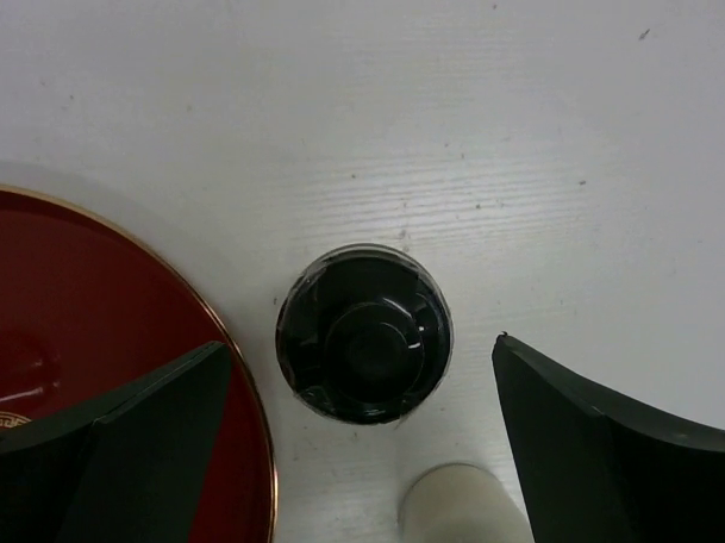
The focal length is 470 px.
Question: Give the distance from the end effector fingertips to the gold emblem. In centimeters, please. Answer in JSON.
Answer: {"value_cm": 21.9}

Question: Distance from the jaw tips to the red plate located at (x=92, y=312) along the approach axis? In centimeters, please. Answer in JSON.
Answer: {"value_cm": 6.8}

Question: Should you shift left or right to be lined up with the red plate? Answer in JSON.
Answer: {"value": "left"}

